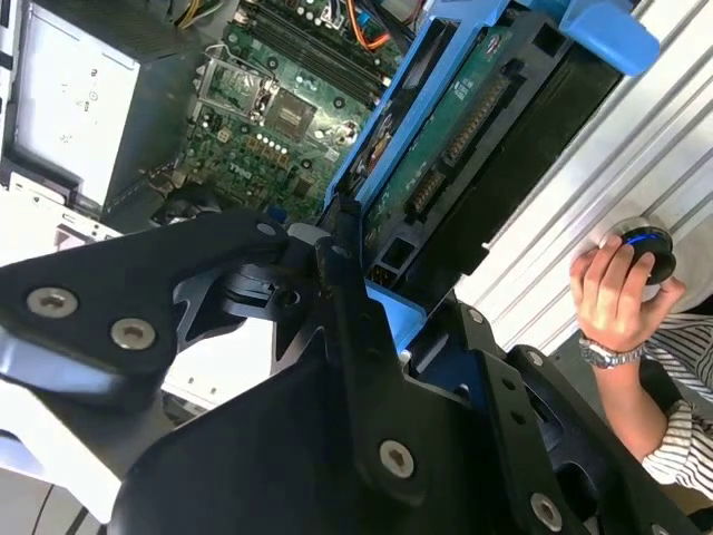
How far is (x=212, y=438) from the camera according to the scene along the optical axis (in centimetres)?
6.4

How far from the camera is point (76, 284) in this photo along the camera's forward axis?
7.2cm

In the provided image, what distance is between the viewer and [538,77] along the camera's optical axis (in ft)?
0.330

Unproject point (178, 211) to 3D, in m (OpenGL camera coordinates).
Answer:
(-0.166, 0.050, -0.414)

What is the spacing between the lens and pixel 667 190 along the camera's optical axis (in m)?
0.475

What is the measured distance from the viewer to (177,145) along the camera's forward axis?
482mm

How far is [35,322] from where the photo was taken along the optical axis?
0.207 feet

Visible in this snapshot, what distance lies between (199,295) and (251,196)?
429 mm

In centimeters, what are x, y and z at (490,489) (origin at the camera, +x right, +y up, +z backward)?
(2.3, -3.9, -7.5)

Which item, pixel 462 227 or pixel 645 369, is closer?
pixel 462 227

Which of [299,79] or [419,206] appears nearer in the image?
[419,206]

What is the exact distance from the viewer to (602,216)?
19.68 inches

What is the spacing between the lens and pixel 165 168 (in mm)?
475

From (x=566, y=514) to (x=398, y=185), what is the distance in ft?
0.309

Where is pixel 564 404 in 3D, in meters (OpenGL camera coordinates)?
(0.052, -0.035, -0.108)

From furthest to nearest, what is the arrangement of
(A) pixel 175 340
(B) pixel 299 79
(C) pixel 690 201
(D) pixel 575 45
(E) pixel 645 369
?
1. (E) pixel 645 369
2. (C) pixel 690 201
3. (B) pixel 299 79
4. (D) pixel 575 45
5. (A) pixel 175 340

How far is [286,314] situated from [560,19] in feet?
0.310

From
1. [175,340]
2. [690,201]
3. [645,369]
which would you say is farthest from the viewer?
[645,369]

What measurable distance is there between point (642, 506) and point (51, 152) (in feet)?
1.393

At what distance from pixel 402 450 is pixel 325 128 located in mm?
430

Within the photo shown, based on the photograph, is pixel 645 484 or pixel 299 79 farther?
pixel 299 79

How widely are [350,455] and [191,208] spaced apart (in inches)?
15.82

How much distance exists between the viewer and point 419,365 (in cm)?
12.9
